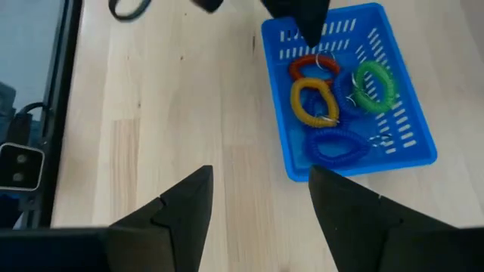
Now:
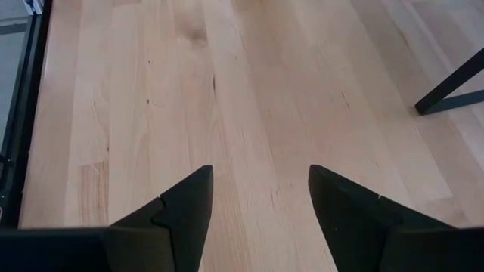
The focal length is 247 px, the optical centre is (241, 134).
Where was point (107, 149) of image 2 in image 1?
[139, 106]
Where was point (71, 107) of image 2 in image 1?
[106, 60]
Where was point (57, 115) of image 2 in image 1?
[92, 68]
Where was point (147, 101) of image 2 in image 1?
[181, 58]
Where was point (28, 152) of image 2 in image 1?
[66, 103]
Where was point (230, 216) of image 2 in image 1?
[259, 187]
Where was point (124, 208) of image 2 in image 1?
[153, 166]
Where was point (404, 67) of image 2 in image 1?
out of view
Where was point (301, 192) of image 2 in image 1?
hidden
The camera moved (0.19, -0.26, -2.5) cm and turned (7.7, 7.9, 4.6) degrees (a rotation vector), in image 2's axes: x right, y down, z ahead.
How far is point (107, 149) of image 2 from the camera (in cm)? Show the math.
Match in image 1: (139, 106)
Lens distortion: small
With the camera's turn undone = (139, 106) rotated by (-7.7, -7.9, -4.6) degrees = (96, 149)
Shift in x = 96 − 107 = -11 px
Pixels from centre = 96 − 241 = -145 px
Depth = (focal length × move right − pixels from centre × move ahead) ÷ shift = (247 × 0.19 − (-145) × (-2.5)) ÷ (-11) = (46.93 − 362.5) ÷ (-11) = -315.57 ÷ (-11) = 28.7 cm
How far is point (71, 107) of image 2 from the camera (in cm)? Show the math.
Match in image 1: (106, 60)
Lens distortion: small
With the camera's turn undone = (106, 60) rotated by (-7.7, -7.9, -4.6) degrees = (58, 103)
Shift in x = 58 − 71 = -13 px
Pixels from centre = 58 − 241 = -183 px
Depth = (focal length × move right − pixels from centre × move ahead) ÷ shift = (247 × 0.19 − (-183) × (-2.5)) ÷ (-13) = (46.93 − 457.5) ÷ (-13) = -410.57 ÷ (-13) = 31.6 cm
